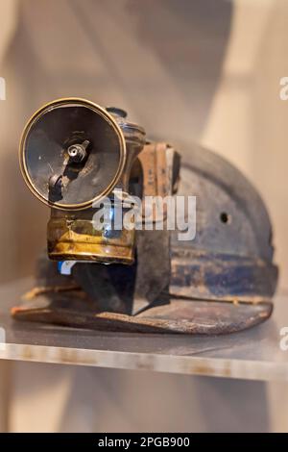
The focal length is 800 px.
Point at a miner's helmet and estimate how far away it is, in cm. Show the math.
Location: (163, 260)
Endpoints: (25, 129), (267, 317)
Span in pixels = sqrt((267 - 25)**2 + (317 - 129)**2) = 306 px
Real span ~ 22.5 cm
Depth = focal length * real span / span in pixels = 800 * 22.5 / 306 = 58.8 cm
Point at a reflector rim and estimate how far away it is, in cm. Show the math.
Location: (23, 150)
Endpoints: (66, 210), (75, 97)
Span in pixels = sqrt((75 - 66)**2 + (210 - 97)**2) = 113 px
Real span ~ 7.3 cm
Depth = focal length * real span / span in pixels = 800 * 7.3 / 113 = 51.7 cm
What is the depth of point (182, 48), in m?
0.782
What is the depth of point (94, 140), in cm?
52.8
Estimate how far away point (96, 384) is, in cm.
74.7
